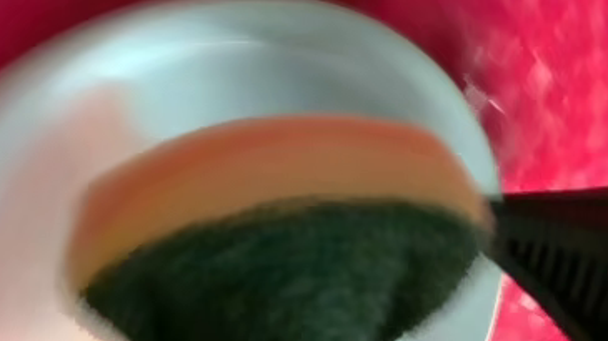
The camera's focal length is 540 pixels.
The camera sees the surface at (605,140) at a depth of 0.240 m.
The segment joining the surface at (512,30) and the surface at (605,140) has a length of 0.079 m.
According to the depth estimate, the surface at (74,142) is 0.139 m from the camera.
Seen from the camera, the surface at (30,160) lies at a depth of 0.135 m.
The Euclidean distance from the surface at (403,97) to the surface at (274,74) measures 0.046 m.
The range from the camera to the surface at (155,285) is 0.071 m.
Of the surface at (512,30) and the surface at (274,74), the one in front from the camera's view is the surface at (274,74).
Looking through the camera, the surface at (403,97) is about 0.179 m away.
